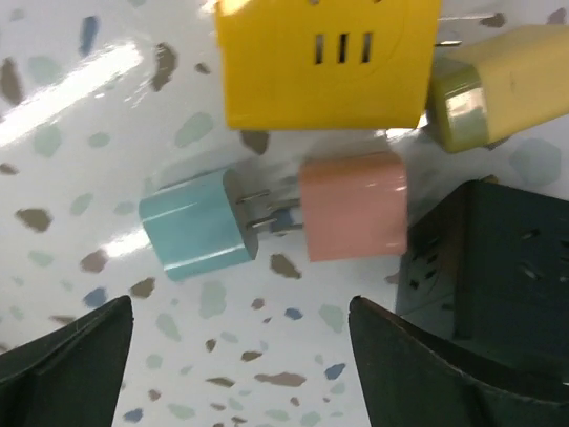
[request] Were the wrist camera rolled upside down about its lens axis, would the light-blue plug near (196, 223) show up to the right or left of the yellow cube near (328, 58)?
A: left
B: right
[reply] B
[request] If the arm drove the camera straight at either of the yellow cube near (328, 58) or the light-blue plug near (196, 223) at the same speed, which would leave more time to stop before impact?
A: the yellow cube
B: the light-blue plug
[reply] B
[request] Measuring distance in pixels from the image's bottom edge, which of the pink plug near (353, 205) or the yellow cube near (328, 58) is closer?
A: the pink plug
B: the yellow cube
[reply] A
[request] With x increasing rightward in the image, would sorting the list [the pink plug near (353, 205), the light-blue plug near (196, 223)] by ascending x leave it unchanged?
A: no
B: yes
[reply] A
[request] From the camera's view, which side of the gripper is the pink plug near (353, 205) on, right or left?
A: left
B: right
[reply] B
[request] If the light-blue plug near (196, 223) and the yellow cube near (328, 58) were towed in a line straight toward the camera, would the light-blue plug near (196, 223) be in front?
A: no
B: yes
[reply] A
